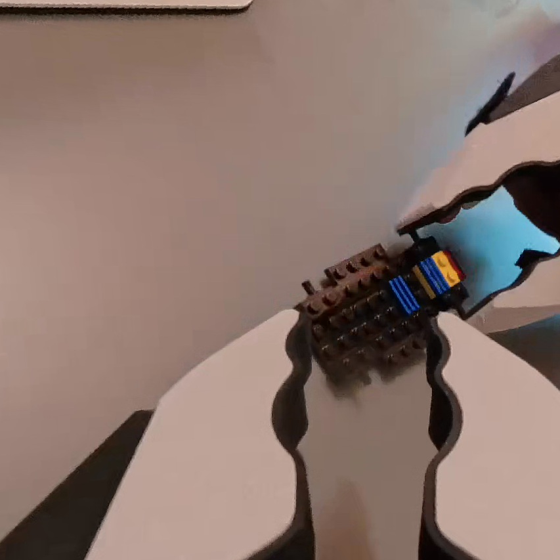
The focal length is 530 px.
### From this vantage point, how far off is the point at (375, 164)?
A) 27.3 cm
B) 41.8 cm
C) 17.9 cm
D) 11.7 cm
A) 27.3 cm

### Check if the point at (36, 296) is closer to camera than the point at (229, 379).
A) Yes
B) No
B) No

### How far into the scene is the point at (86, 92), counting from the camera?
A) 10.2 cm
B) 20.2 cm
B) 20.2 cm

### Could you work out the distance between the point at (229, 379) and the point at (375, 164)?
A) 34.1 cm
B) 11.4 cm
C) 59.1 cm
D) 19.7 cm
D) 19.7 cm

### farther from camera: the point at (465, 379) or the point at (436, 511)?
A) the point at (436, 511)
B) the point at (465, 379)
B) the point at (465, 379)

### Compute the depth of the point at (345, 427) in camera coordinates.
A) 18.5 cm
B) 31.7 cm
A) 18.5 cm

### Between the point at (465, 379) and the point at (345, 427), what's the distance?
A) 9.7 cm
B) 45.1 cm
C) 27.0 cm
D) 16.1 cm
A) 9.7 cm

